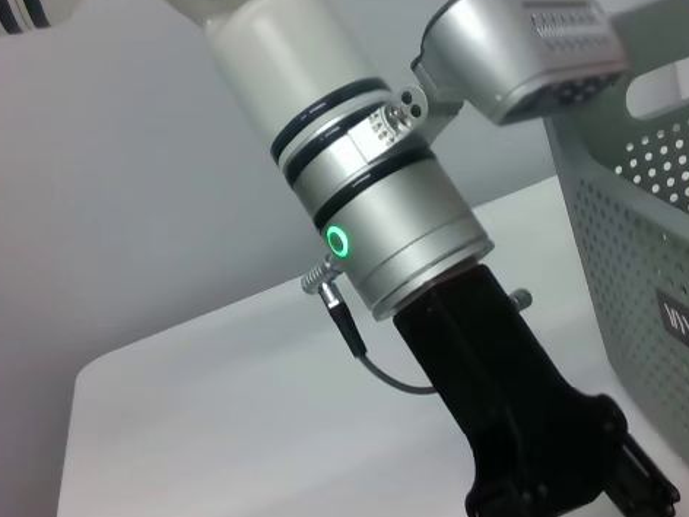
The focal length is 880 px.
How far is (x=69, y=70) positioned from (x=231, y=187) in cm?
16.1

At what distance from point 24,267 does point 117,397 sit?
156mm

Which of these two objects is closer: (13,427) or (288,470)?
(288,470)

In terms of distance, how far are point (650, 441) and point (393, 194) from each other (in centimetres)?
20.9

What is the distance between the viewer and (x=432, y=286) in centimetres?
34.7

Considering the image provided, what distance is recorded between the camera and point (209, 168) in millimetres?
761

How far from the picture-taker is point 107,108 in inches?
28.68

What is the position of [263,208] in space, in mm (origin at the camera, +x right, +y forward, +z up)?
(-72, 783, 45)

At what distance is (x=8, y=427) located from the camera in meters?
0.814

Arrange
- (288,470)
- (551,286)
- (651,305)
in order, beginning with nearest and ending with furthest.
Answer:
(651,305) → (288,470) → (551,286)

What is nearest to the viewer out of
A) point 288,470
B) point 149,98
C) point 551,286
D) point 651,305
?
point 651,305

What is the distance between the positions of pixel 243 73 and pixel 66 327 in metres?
0.483

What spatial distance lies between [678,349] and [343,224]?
0.502ft

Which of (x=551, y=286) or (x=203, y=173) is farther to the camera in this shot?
(x=203, y=173)

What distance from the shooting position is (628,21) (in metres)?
0.478

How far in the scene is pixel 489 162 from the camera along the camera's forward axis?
830mm

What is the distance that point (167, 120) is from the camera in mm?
740

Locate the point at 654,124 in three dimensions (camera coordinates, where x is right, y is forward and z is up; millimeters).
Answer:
(177, 502, 76)

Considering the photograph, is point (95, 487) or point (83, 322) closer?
point (95, 487)

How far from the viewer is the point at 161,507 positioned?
0.549 meters

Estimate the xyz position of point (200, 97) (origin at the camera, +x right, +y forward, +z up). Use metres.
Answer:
(-0.120, 0.738, 0.135)

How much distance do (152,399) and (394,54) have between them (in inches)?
14.17

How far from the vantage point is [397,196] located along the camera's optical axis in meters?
0.352
